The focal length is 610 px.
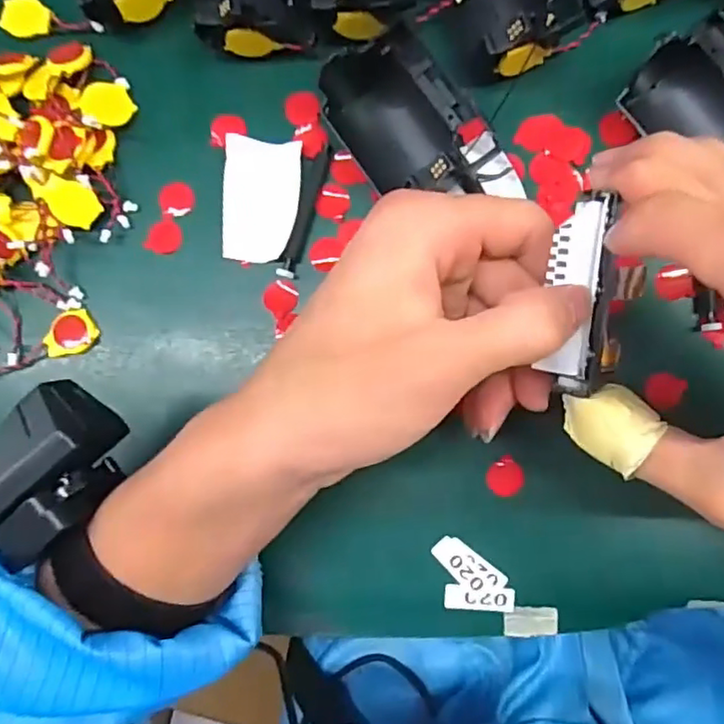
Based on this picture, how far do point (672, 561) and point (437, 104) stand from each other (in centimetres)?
22.1

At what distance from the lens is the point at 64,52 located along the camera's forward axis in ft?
0.98

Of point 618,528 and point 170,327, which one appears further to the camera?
point 170,327

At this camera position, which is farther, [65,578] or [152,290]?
[152,290]

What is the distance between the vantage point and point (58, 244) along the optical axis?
0.983 ft

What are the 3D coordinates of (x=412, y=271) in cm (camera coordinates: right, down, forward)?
(1.6, -2.7, 18.0)

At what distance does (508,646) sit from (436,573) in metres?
0.20

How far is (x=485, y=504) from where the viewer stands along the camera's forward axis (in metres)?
0.27

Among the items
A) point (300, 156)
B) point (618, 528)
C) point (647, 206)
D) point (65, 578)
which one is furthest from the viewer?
point (300, 156)

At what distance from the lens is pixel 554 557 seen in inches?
10.38

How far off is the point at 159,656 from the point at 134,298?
6.16 inches

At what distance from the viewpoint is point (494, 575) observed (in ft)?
0.87

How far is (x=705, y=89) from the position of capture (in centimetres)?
24.4

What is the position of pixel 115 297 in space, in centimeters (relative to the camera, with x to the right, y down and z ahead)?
(-11.3, -3.0, 30.1)

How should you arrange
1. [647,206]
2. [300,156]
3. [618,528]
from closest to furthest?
[647,206], [618,528], [300,156]

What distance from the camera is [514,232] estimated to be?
0.649ft

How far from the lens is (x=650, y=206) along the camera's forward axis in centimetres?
14.7

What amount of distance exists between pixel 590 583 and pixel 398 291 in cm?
17.0

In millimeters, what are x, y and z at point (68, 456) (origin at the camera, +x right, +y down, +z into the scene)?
(-98, 32, 222)

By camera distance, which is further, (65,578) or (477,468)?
(477,468)

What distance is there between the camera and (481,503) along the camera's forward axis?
268 millimetres

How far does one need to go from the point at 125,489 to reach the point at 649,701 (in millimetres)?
338

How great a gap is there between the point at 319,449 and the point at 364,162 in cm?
14.0
